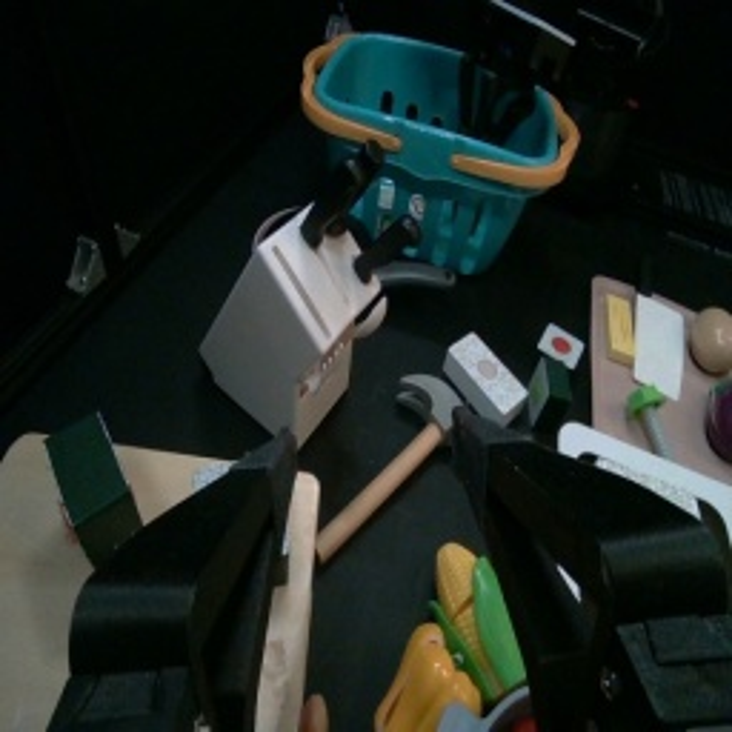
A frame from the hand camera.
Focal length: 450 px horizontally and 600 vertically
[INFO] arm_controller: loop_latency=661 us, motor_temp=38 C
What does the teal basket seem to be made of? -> It seems to be made of plastic.
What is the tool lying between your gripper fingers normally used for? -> It is a hammer, normally used for driving in and pulling out nails.
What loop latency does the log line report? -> 661 us
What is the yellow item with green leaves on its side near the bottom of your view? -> A toy ear of corn
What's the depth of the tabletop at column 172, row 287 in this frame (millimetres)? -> Around 472 mm.
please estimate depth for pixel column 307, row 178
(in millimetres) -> Around 626 mm.
